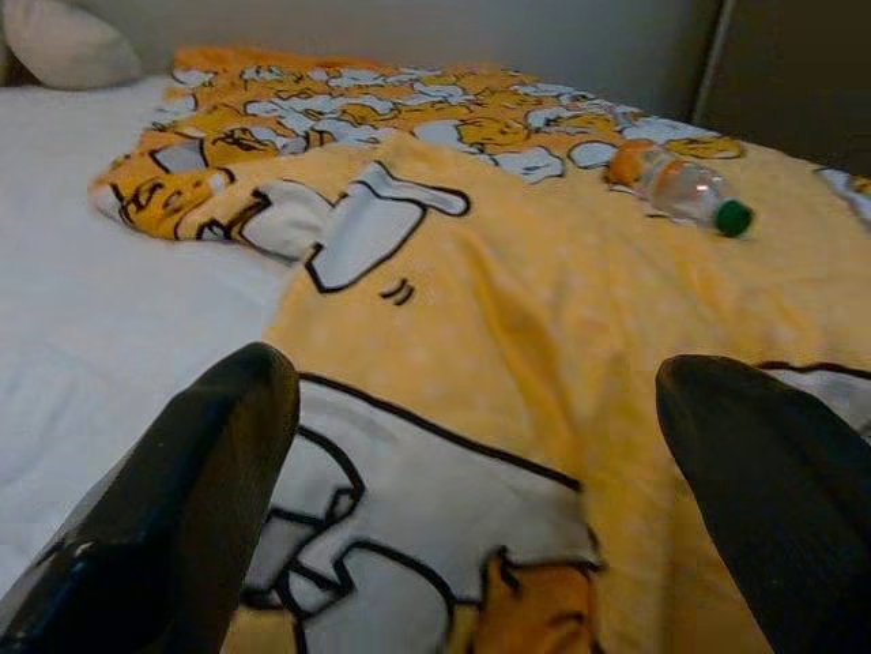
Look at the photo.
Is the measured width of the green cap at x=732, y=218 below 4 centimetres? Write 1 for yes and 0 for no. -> 1
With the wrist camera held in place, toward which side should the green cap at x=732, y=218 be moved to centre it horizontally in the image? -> left
